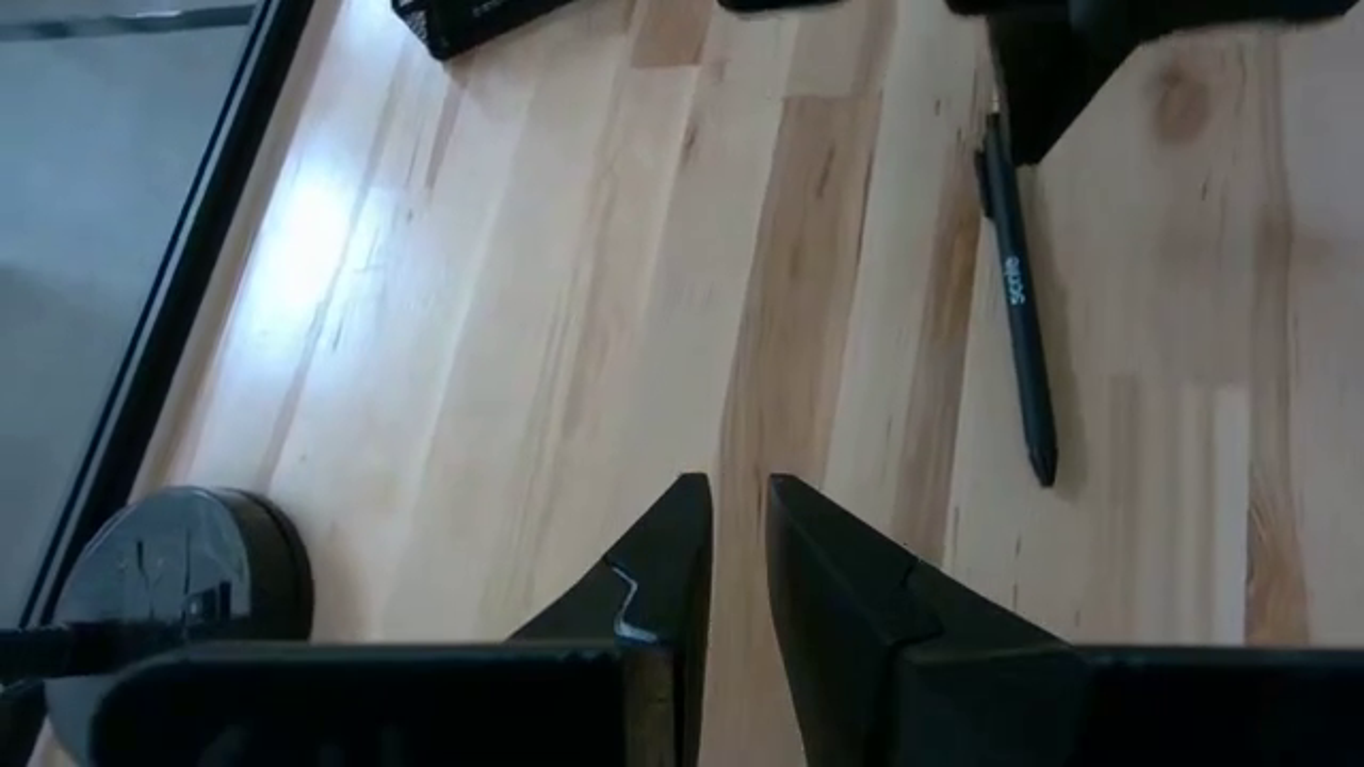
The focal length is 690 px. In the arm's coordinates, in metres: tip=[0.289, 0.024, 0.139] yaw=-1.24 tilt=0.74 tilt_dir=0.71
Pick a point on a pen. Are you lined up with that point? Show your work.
Pen: at (996, 173)
Where the gripper would land, going straight down: (849, 572)
Offset right in the image ≈ 0.067 m
Offset up in the image ≈ 0.147 m
Image right, in the arm's axes = (cos(yaw), sin(yaw)) = (cos(-1.24), sin(-1.24)) = (0.325, -0.946)
Image up, in the arm's axes = (-sin(yaw), cos(yaw)) = (0.946, 0.325)
Move = offset right × image right + offset up × image up = 0.067 × (0.325, -0.946) + 0.147 × (0.946, 0.325) = (0.161, -0.016) m
Target = tip + move = (0.289, 0.024) + (0.161, -0.016) = (0.450, 0.008) m
Distance to move = √(0.161² + (-0.016)²) = 0.162 m
Lined up (within 0.02 m)? 0.162 ≥ 0.02, so no
